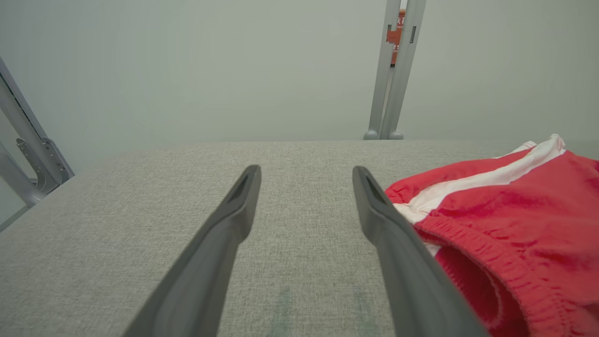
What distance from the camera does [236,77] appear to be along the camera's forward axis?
574 mm

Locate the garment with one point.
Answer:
(510,220)

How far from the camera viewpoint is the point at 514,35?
49.9 centimetres

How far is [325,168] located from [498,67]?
0.578 metres

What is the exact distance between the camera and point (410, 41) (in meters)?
0.518

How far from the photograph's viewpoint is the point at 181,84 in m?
0.583

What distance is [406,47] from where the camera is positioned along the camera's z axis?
20.70 inches

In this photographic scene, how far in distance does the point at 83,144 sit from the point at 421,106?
100.4 cm

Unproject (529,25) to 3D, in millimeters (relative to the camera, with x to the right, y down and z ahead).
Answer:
(525, -309, 485)

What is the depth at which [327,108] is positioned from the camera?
61.7 cm

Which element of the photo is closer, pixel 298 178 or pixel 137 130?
pixel 298 178

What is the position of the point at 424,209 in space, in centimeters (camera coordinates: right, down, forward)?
(8.6, 3.3, 15.6)

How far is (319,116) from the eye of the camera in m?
0.629

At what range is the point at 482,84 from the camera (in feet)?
1.846

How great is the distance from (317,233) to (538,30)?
713 millimetres

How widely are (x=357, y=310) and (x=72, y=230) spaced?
0.262 metres

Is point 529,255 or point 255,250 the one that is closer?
point 529,255

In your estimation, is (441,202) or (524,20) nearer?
(441,202)
